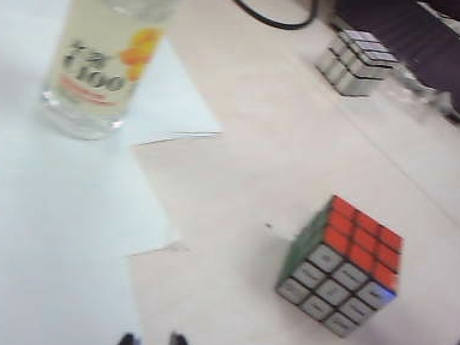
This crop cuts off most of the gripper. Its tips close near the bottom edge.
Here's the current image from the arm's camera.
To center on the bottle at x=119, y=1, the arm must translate left.
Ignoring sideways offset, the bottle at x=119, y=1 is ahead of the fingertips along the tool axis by 25.8 centimeters.
